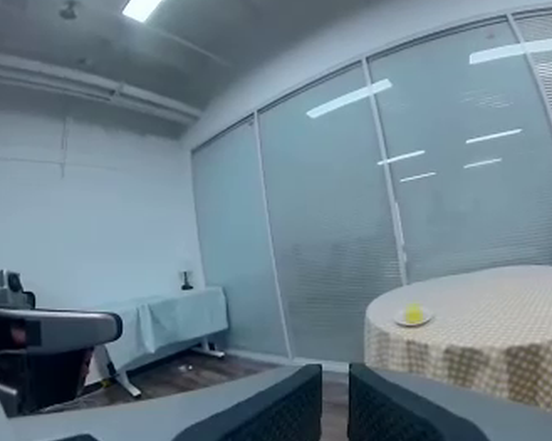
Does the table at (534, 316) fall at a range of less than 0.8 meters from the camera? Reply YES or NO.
YES
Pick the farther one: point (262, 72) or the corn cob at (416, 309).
point (262, 72)
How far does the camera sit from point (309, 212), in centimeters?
192.9 centimeters
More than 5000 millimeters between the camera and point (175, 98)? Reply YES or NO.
NO
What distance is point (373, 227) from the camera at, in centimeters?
160.4 centimeters
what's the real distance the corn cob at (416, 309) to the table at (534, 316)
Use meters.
0.337 meters
